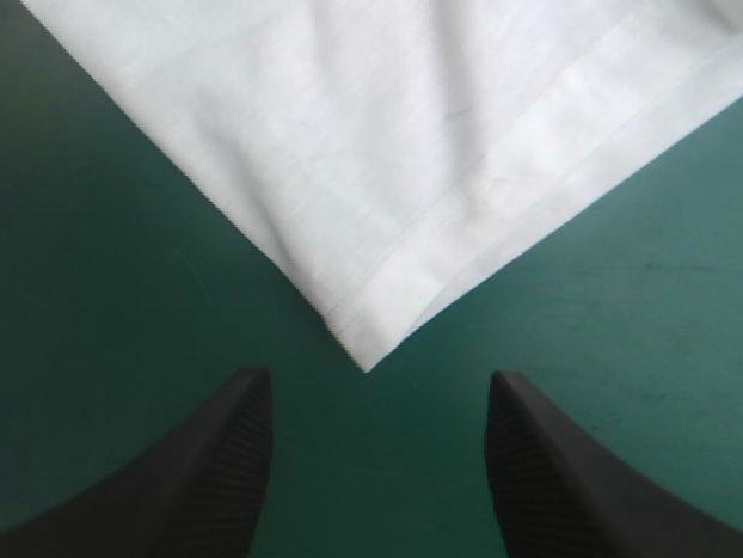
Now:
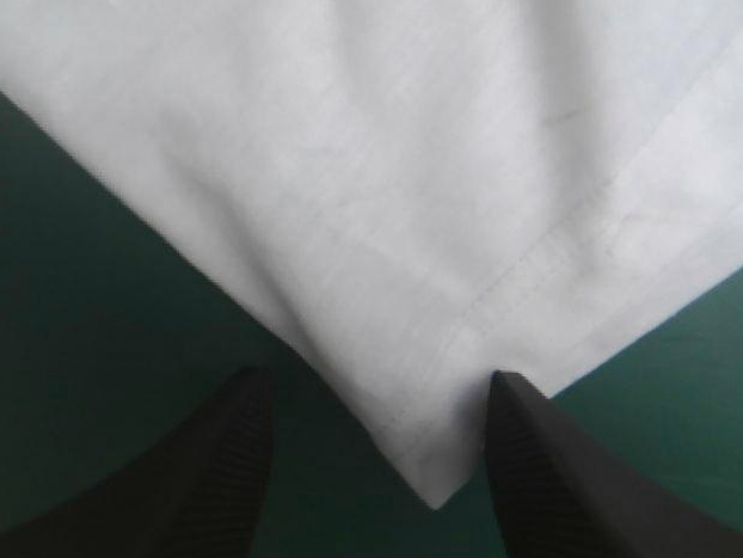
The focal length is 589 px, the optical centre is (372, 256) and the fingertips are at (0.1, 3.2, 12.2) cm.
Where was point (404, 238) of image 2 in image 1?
[354, 186]
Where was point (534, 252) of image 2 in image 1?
[439, 202]
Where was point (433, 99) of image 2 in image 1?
[375, 97]
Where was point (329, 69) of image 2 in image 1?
[309, 73]
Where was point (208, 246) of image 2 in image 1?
[221, 182]
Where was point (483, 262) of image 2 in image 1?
[406, 207]
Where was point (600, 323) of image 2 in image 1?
[481, 251]
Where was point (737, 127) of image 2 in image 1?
[565, 126]
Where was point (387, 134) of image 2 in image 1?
[345, 117]
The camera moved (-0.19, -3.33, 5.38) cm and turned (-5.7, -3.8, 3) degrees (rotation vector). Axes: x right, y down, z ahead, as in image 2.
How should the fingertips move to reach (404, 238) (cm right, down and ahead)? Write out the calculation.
In image 1: (354, 186)
Lens distortion: small
Without the rotation = (354, 186) rotated by (5.7, 3.8, -3) degrees = (388, 126)
Parallax in y = 126 − 238 = -112 px
Pixels from centre = 126 − 256 = -130 px
Depth = (focal length × move down − pixels from centre × move ahead) / parallax = (589 × (-3.33) − (-130) × 5.38) / (-112) = (-1961.37 − (-699.4)) / (-112) = -1261.97 / (-112) = 11.3 cm
Right of the camera = (x − centre x) × depth / focal length = (404 − 372) × 11.3 / 589 = 0.6 cm
Down from the camera = (y − centre y) × depth / focal length = (238 − 256) × 11.3 / 589 = -0.3 cm
From the fingertips = (right, down, depth) − fingertips = (0.6, -0.3, 11.3) − (0.1, 3.2, 12.2) = (0.5, -3.5, -0.9) cm
Between the fingers? no
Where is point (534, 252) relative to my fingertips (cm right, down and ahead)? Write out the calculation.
In image 1: (439, 202)
Lens distortion: small
Without the rotation = (439, 202) rotated by (5.7, 3.8, -3) degrees = (476, 137)
Parallax in y = 137 − 252 = -115 px
Pixels from centre = 137 − 256 = -119 px
Depth = (focal length × move down − pixels from centre × move ahead) / parallax = (589 × (-3.33) − (-119) × 5.38) / (-115) = (-1961.37 − (-640.22)) / (-115) = -1321.15 / (-115) = 11.5 cm
Right of the camera = (x − centre x) × depth / focal length = (534 − 372) × 11.5 / 589 = 3.2 cm
Down from the camera = (y − centre y) × depth / focal length = (252 − 256) × 11.5 / 589 = -0.1 cm
From the fingertips = (right, down, depth) − fingertips = (3.2, -0.1, 11.5) − (0.1, 3.2, 12.2) = (3.1, -3.3, -0.7) cm
Between the fingers? no
